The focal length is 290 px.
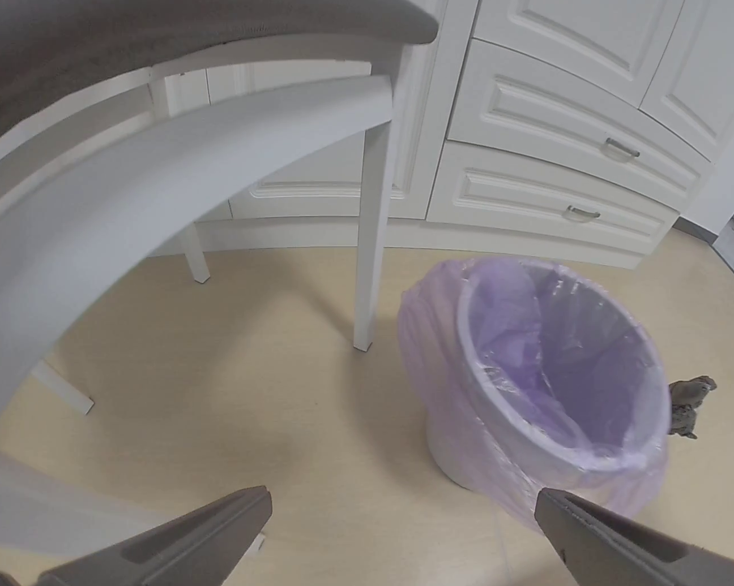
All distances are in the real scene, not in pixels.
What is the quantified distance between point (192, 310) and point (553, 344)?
1.959 feet

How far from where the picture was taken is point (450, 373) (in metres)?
0.228

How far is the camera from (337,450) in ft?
1.179

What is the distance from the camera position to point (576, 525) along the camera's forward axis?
49 mm

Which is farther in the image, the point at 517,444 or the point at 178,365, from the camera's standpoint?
the point at 178,365

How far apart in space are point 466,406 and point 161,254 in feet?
2.400

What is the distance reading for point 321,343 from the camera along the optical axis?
48.7cm

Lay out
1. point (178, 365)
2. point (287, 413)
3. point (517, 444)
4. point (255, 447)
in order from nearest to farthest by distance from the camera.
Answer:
point (517, 444), point (255, 447), point (287, 413), point (178, 365)

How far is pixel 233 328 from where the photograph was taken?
500mm

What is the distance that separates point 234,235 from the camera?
625 millimetres

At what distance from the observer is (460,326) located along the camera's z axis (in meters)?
0.226

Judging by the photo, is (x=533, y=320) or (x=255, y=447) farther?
(x=255, y=447)

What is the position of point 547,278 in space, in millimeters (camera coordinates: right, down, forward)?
(201, -23, 296)

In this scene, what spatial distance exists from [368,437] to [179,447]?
10.88 inches

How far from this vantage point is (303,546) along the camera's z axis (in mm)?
268

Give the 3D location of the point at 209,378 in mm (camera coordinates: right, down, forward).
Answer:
(-253, 126, 426)

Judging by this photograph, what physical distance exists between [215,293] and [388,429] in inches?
16.60

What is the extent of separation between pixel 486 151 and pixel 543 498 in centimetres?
59.9

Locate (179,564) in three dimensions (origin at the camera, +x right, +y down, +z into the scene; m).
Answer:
(-0.044, 0.056, 0.041)

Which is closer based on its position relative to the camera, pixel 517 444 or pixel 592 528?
pixel 592 528

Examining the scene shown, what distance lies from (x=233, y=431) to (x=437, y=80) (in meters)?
0.627

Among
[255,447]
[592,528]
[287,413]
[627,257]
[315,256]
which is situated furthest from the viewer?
[627,257]

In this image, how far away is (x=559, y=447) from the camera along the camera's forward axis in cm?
15.3
